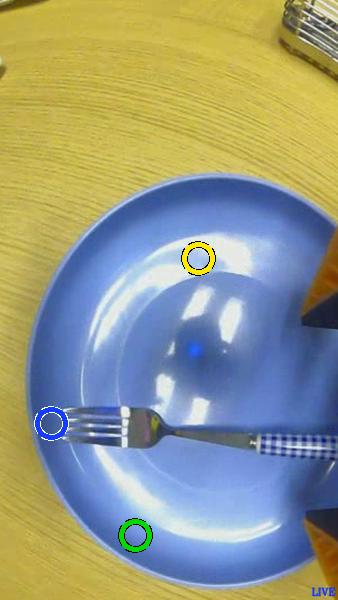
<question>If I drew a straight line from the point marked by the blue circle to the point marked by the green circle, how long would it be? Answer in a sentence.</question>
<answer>The Euclidean distance from the point marked by the blue circle to the point marked by the green circle measures 0.071m.</answer>
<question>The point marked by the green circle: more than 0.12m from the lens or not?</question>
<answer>yes</answer>
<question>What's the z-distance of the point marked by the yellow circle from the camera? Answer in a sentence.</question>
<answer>Looking through the camera, the point marked by the yellow circle is about 0.190m away.</answer>
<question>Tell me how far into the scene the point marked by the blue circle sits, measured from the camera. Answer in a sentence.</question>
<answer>The point marked by the blue circle has a depth from the camera of 0.163m.</answer>
